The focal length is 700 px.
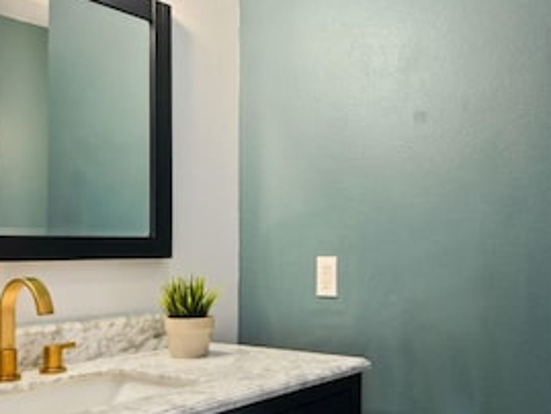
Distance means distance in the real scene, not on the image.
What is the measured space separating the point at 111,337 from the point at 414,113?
99 centimetres

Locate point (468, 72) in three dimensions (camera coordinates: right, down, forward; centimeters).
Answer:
(50, -35, 182)

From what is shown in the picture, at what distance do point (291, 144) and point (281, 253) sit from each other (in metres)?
0.33

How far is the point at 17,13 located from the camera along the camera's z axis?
1.70m

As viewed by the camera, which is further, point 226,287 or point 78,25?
point 226,287

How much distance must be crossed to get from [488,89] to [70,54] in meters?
1.05

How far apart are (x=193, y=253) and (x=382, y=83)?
731 millimetres

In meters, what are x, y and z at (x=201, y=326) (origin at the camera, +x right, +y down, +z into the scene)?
(-0.18, 0.30, 1.78)

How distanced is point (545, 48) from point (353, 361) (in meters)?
0.90

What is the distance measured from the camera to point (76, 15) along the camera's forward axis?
182 centimetres

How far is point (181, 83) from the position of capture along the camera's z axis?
2.09 meters

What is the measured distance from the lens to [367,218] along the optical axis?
6.51 feet

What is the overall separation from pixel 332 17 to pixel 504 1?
519 millimetres

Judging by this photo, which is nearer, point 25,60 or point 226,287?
point 25,60

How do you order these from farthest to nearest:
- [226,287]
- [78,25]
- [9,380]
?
[226,287], [78,25], [9,380]

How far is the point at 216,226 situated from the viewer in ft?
7.13

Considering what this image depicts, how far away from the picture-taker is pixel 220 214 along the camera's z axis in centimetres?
219

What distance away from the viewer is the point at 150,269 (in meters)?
1.98

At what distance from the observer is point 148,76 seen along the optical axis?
1.98m

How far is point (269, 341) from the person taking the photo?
2.16 metres

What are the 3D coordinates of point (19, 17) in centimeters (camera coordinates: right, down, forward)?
(-58, -43, 170)

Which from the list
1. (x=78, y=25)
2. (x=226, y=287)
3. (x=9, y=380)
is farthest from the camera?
(x=226, y=287)
